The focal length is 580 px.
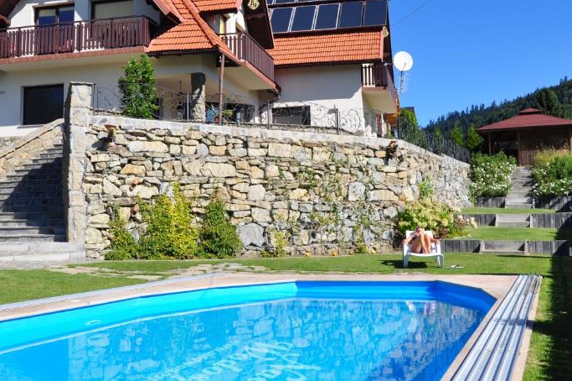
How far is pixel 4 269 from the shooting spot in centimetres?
1042

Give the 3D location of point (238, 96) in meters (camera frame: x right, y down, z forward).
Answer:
(-1.58, -3.10, 19.27)

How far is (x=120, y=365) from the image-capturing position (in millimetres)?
6521

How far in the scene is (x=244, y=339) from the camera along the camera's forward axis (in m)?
7.63

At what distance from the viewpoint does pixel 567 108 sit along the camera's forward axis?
2061 inches

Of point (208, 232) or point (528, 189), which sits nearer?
point (208, 232)

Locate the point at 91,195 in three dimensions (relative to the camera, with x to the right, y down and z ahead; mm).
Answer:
(-4414, 114, 13453)

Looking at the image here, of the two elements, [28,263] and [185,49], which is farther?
[185,49]

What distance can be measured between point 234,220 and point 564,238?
8.98m

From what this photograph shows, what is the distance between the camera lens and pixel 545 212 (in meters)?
21.2

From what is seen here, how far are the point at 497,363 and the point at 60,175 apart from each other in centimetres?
1297

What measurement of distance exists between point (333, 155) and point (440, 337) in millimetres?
8830

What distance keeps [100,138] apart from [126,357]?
7.92 metres

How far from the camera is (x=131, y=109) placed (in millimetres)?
14933

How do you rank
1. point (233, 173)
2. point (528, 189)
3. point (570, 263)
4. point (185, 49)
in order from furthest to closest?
point (528, 189), point (185, 49), point (233, 173), point (570, 263)

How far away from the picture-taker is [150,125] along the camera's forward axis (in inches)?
548

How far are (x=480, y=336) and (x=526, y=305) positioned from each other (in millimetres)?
1863

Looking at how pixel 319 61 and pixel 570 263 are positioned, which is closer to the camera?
pixel 570 263

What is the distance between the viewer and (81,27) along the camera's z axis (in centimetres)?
1888

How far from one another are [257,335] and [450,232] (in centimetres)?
949

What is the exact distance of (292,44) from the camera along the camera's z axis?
948 inches

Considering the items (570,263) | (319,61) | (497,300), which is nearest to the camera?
(497,300)

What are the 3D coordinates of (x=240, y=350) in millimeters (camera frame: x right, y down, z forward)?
(-536, 1903, 7098)
